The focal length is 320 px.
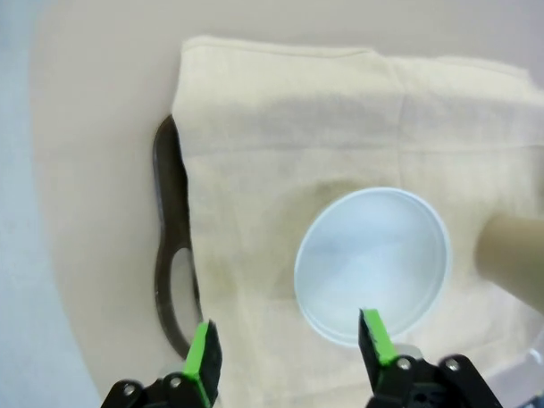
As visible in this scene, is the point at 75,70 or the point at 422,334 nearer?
the point at 75,70

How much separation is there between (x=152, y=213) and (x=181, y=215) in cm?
2.4

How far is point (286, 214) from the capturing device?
0.799 feet

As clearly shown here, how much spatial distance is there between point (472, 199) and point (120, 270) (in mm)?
327

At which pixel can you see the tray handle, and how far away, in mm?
(170, 259), 240 mm

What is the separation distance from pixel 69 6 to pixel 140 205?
185 millimetres

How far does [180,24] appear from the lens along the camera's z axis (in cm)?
22.0

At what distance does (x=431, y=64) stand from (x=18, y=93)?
371 mm

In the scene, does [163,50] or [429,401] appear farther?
[163,50]

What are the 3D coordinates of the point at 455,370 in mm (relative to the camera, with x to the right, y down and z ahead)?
(58, 52, 81)

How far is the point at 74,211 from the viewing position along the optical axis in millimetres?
223

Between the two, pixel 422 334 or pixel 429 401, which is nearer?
pixel 429 401

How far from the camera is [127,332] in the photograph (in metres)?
0.24

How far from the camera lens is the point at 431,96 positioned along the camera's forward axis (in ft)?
0.82

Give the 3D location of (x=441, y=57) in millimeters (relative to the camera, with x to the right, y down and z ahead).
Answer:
(168, -146, 269)

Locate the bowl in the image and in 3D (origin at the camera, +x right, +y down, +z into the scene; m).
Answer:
(372, 264), at (0.082, 0.049, 0.252)

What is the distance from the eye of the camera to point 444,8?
0.26 meters

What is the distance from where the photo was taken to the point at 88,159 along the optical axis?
21.9 cm

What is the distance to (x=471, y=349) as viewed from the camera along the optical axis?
0.30 m

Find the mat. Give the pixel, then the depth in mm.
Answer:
(281,125), 227 mm
